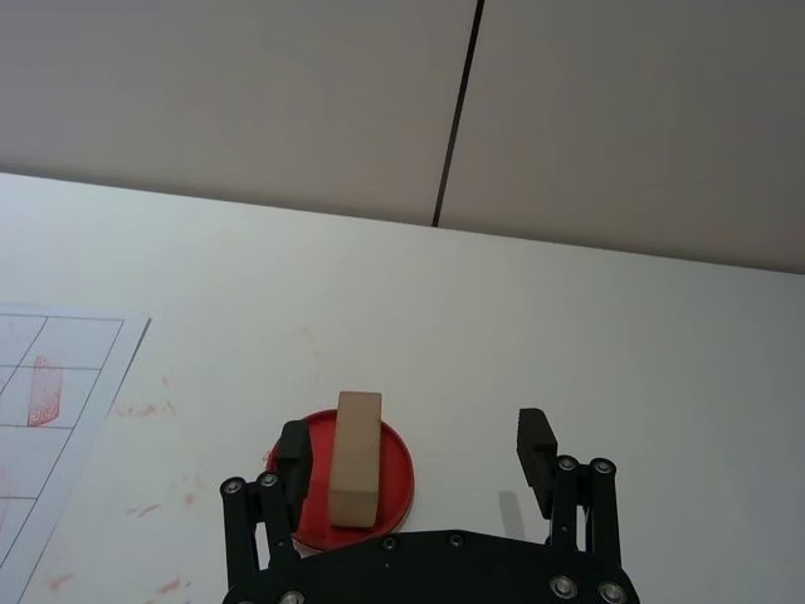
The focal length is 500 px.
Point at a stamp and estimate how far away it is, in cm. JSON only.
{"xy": [356, 457], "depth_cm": 19.5}
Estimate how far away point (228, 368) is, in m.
0.264
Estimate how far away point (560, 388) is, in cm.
28.2
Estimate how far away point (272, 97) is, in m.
0.318
